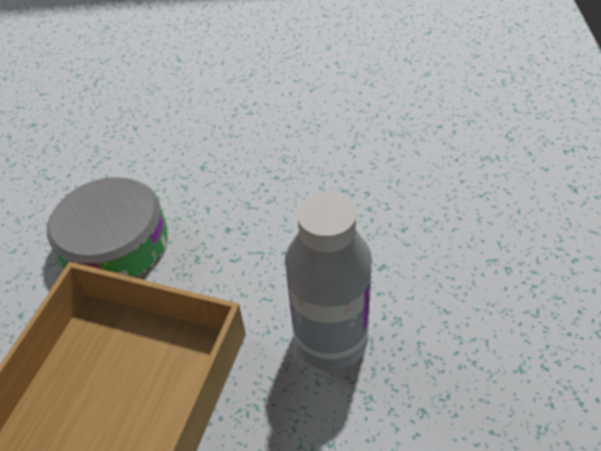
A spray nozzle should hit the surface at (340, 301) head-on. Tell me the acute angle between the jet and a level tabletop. About 0°.
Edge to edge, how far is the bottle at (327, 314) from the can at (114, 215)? About 12 cm.
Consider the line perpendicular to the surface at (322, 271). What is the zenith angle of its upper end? About 65°.
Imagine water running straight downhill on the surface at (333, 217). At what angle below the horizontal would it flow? About 0°.
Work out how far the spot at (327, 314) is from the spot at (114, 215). About 19 cm.
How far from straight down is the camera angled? About 42°.
